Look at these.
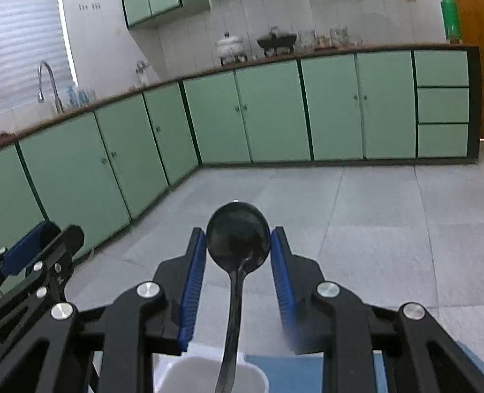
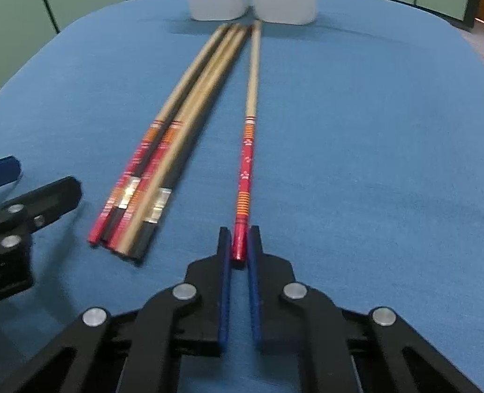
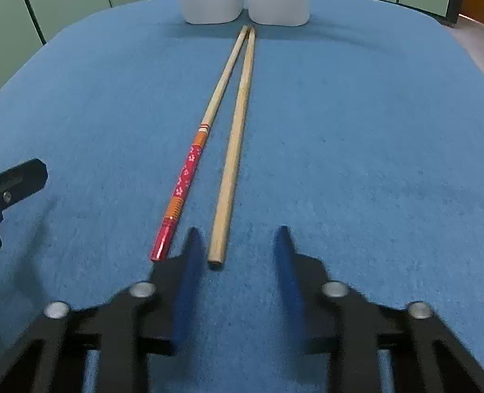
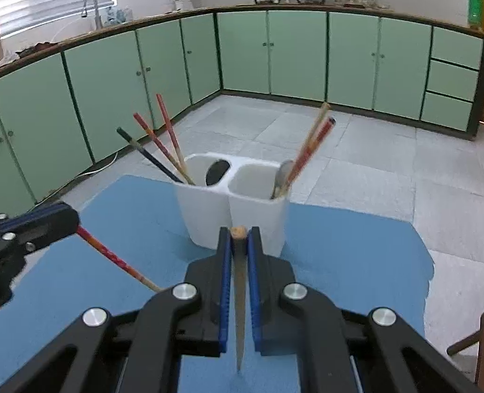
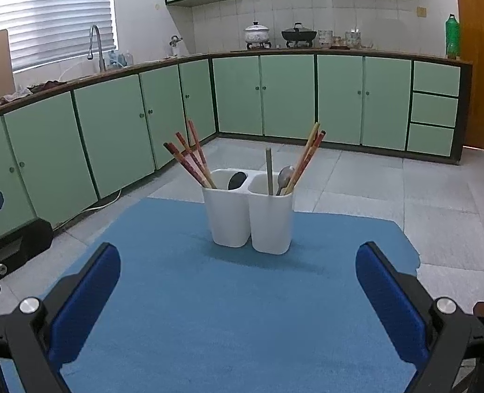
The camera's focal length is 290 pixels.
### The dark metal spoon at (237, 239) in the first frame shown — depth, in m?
0.12 metres

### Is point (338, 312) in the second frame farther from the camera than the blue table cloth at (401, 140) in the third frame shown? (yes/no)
No

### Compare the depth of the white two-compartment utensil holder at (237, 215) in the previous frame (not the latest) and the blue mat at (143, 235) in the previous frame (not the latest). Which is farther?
The blue mat

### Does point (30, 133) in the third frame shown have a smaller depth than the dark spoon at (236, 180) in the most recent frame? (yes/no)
Yes

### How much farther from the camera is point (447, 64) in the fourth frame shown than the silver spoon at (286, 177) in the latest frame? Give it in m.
0.89 metres

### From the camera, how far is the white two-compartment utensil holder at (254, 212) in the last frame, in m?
0.45 metres

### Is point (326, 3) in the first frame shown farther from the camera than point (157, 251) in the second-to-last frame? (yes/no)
Yes

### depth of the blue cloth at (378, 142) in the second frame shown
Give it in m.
0.16 metres

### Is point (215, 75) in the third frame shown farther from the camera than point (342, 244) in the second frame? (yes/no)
Yes

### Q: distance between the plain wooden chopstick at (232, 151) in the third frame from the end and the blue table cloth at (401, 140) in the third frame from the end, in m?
0.11 metres

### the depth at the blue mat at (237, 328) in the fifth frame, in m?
0.36 metres

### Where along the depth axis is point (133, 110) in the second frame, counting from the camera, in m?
0.19 metres

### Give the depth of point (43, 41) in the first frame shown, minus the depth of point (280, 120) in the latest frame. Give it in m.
-0.84 metres

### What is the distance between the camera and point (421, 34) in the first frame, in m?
1.58 metres

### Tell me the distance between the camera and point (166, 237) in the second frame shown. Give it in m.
0.14 metres

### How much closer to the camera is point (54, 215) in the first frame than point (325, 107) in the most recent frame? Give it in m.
0.83 metres

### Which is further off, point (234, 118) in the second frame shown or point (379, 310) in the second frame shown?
Point (234, 118) in the second frame shown

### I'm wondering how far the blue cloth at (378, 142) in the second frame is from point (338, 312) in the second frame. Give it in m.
0.12 metres

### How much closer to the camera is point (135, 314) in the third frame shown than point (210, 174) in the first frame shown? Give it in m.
2.16 metres

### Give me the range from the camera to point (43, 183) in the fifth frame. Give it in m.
1.24 metres

